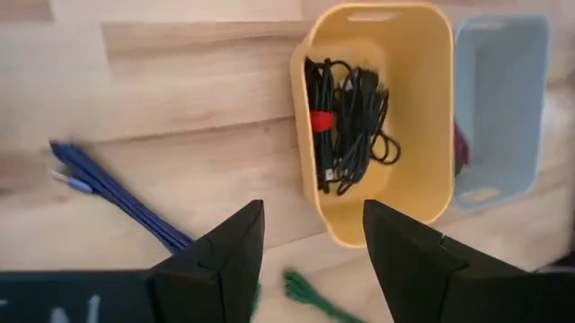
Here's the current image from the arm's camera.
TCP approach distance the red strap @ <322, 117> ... 18.6 centimetres
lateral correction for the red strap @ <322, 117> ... right 2.0 centimetres
